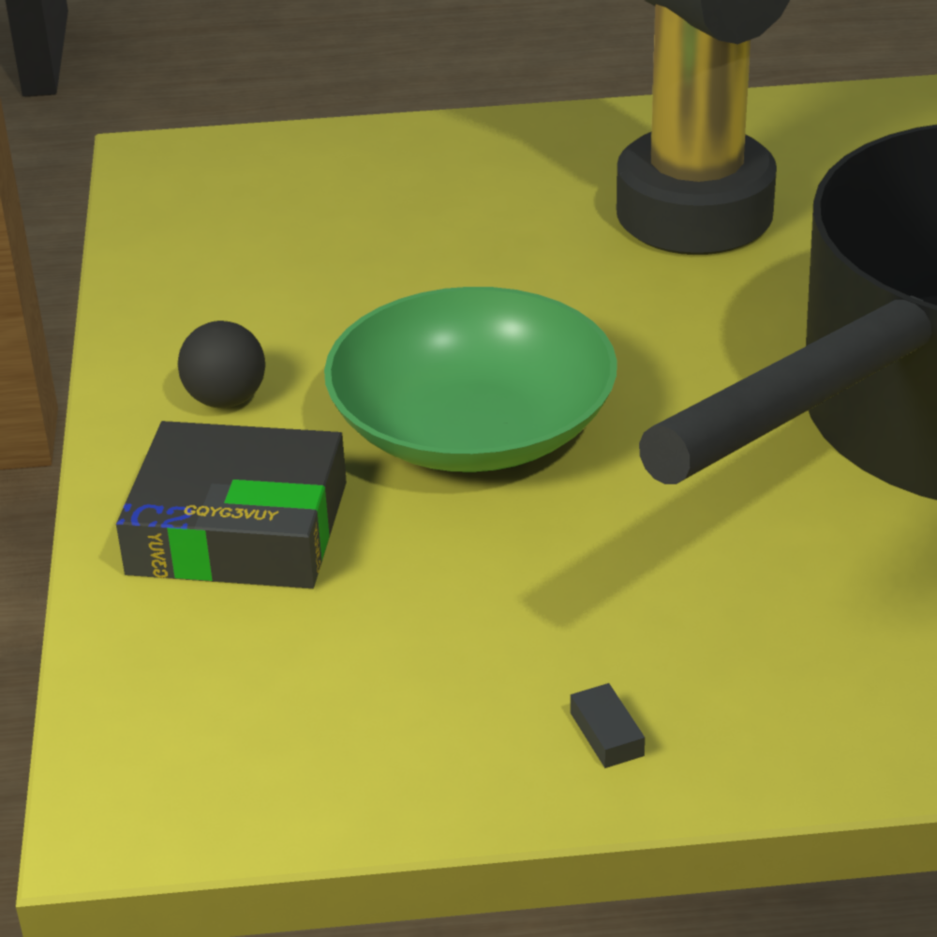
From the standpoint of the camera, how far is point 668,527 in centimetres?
86.4

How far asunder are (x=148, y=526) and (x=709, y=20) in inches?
13.99

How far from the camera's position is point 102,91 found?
10.576 feet

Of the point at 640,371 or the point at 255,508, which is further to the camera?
the point at 640,371

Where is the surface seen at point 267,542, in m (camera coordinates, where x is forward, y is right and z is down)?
(0.827, -0.081, 0.030)

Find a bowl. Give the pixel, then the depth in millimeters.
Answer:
(470, 377), 949 millimeters

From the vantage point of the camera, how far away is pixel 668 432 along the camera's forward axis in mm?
710

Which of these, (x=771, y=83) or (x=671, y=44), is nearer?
(x=671, y=44)

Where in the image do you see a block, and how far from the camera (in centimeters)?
(607,725), 75.9 centimeters

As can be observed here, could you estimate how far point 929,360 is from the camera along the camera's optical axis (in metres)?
0.834

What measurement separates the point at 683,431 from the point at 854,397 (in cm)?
19.0

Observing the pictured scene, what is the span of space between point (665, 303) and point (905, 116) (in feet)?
0.773

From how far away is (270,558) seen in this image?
83.2cm

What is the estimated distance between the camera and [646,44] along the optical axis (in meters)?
3.298

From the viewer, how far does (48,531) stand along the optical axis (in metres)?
2.354

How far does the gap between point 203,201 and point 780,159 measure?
0.311 meters

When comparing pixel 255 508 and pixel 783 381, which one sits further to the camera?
pixel 255 508

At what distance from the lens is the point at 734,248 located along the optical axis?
3.398 ft

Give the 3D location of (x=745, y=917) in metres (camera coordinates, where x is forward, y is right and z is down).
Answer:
(1.879, 0.253, 0.411)
